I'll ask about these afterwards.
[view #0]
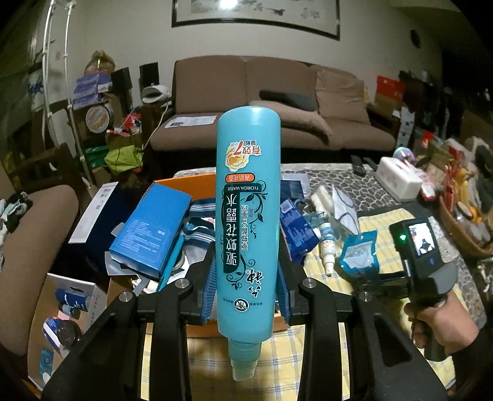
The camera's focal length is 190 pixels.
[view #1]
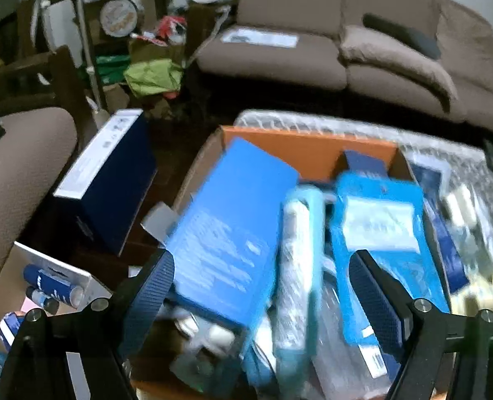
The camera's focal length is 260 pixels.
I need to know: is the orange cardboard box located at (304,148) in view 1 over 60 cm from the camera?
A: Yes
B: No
B: No
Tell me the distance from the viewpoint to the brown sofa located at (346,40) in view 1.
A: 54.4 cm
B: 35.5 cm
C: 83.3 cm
C: 83.3 cm
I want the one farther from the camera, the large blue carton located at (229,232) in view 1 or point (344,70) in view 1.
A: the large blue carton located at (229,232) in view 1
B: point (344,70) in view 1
B: point (344,70) in view 1
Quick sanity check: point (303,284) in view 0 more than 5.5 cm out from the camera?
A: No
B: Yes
B: Yes
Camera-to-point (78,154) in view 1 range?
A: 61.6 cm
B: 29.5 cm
A: 61.6 cm
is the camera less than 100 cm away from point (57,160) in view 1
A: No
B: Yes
B: Yes
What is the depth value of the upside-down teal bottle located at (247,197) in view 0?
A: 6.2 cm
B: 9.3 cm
B: 9.3 cm
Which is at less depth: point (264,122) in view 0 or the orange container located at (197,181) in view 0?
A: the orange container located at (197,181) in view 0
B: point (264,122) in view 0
B: point (264,122) in view 0
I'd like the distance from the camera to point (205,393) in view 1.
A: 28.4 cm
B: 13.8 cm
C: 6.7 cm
B: 13.8 cm
